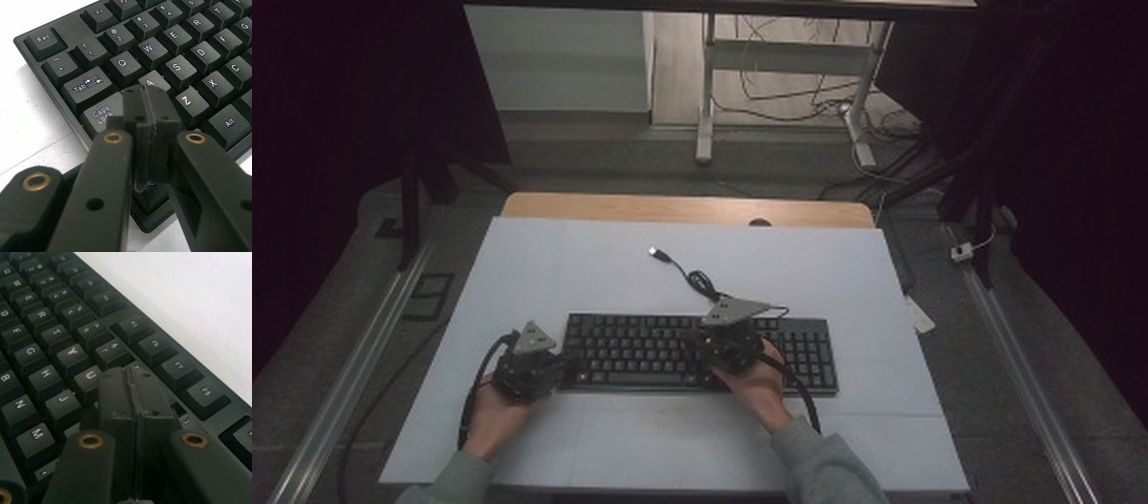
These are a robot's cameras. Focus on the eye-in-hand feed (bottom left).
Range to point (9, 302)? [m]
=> 0.193 meters
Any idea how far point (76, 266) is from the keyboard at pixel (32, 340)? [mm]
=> 72 millimeters
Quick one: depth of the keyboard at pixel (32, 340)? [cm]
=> 16.9 centimeters
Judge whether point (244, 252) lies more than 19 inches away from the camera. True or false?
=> false
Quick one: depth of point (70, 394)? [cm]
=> 14.5 centimeters
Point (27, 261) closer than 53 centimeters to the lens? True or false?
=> true
